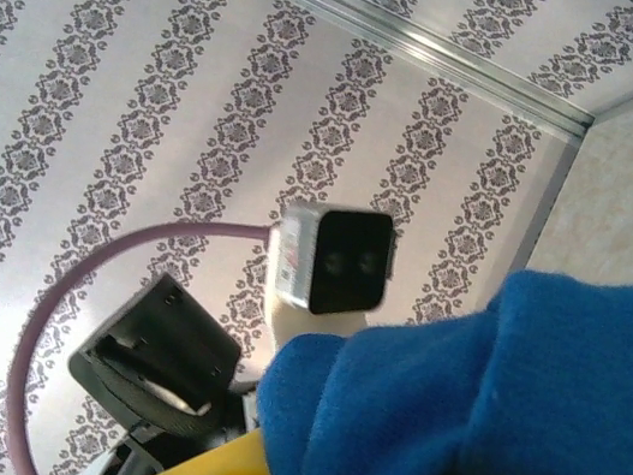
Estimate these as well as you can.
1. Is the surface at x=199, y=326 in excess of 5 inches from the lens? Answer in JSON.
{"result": true}
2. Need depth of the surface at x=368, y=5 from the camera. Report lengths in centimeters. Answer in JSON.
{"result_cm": 72.6}
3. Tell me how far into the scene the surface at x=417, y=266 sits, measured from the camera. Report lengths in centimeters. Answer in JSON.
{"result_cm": 74.9}
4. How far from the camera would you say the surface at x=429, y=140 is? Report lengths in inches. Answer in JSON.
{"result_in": 29.7}
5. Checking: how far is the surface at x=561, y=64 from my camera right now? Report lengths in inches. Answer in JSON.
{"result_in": 25.7}
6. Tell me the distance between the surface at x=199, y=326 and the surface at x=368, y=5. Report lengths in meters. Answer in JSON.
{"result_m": 0.646}
